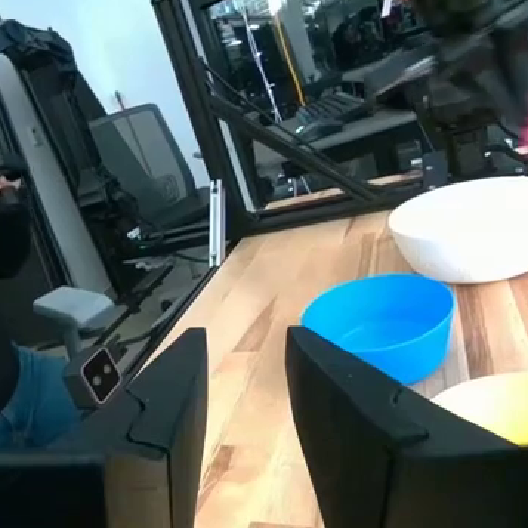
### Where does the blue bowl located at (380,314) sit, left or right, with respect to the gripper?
right

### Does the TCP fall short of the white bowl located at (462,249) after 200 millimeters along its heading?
yes

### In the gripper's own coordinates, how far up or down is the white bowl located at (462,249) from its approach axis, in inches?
down by 3.4 inches

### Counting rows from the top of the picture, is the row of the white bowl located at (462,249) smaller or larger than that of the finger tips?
smaller

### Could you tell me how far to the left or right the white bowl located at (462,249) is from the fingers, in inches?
right by 9.0 inches

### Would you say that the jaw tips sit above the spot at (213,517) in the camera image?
yes

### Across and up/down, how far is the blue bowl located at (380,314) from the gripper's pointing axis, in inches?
right by 5.9 inches; down by 5.5 inches

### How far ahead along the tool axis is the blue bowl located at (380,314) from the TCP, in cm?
approx. 29.3 centimeters

